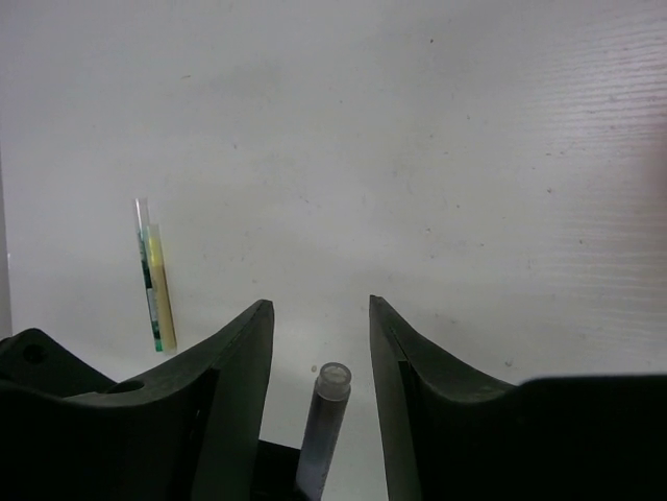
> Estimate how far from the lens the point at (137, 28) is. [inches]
14.3
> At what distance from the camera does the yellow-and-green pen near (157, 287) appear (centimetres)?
36.6
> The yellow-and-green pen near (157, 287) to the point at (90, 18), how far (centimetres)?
28.0
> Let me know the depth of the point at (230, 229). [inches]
12.5
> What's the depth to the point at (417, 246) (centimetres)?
23.7
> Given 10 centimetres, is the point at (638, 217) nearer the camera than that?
no
